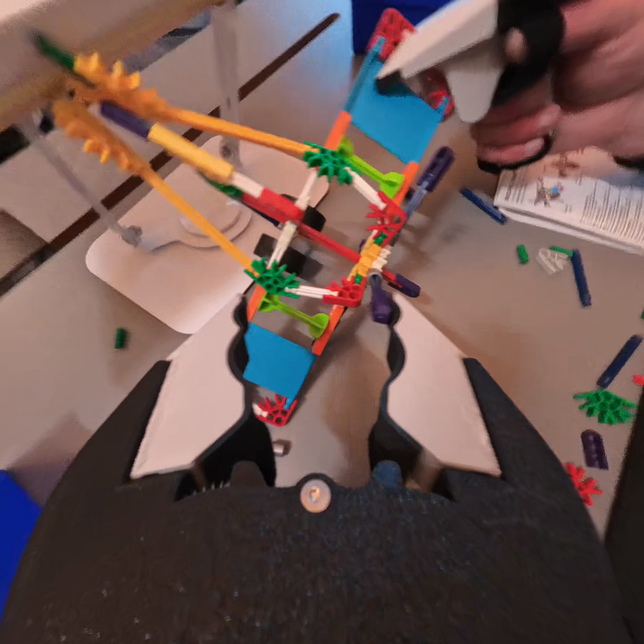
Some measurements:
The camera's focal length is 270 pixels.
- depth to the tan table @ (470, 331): 22.5 centimetres
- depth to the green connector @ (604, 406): 19.6 centimetres
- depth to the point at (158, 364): 8.7 centimetres
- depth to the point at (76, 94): 11.5 centimetres
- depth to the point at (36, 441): 20.6 centimetres
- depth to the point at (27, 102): 11.3 centimetres
